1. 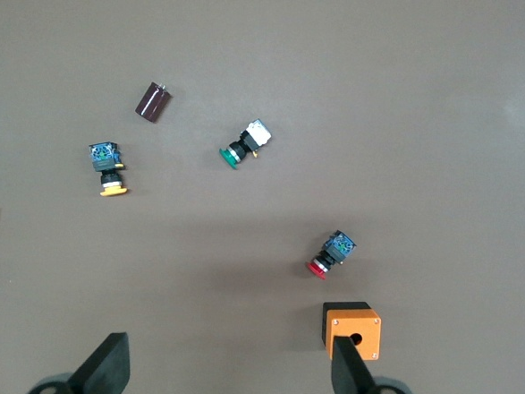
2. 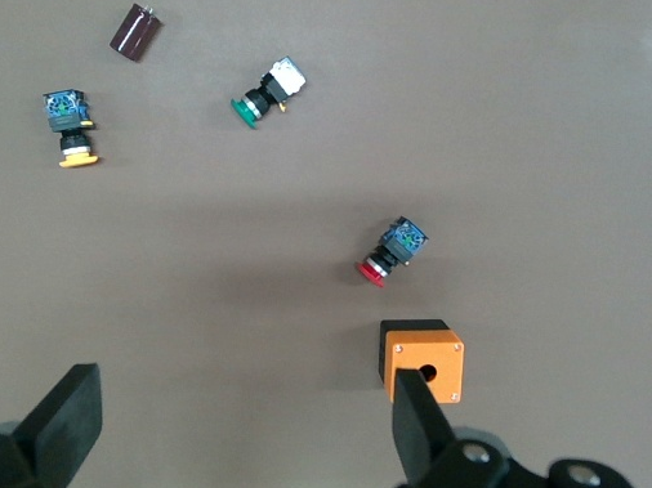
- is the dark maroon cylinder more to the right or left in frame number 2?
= left
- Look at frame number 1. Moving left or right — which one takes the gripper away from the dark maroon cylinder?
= right
